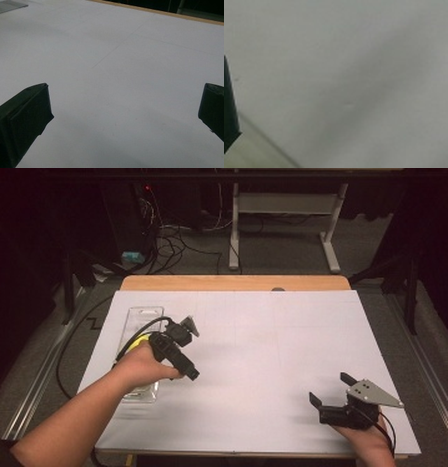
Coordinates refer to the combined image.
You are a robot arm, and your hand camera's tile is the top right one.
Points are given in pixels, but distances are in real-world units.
pixel (302,28) to pixel (389,33) dist: 4.5 cm
pixel (312,101) to pixel (442,140) dist: 7.5 cm
pixel (420,167) to pixel (370,25) dist: 8.3 cm
pixel (420,167) camera distance: 18.5 cm
pixel (302,28) observed depth: 17.9 cm
pixel (283,133) z distance from camera: 19.0 cm
pixel (312,101) camera depth: 18.5 cm
camera depth of pixel (442,140): 18.1 cm
